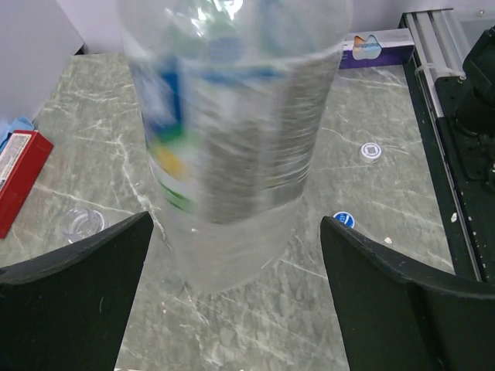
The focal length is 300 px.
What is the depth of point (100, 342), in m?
0.101
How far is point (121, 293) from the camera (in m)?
0.117
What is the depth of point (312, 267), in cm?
39.3
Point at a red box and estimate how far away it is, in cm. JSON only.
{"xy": [26, 151], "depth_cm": 50.4}
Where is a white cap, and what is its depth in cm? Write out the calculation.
Location: (370, 152)
Edges: (364, 161), (375, 144)
Apparent size = sqrt((375 - 364)^2 + (161 - 144)^2) = 20 px
True size: about 3.2 cm
Depth = focal length * true size / apparent size = 300 * 3.2 / 20 = 48.0 cm
